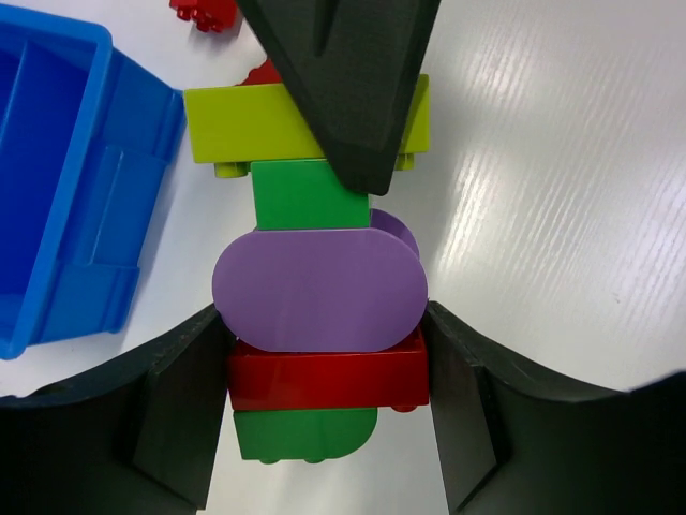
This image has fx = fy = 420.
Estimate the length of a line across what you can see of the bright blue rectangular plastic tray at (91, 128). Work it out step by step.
True span ~ 19.7 cm
Edges: (92, 25), (92, 333)
Span in the image = 333 - 25 = 308 px
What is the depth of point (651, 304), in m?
0.237
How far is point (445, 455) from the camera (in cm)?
11.2
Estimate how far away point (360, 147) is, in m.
0.101
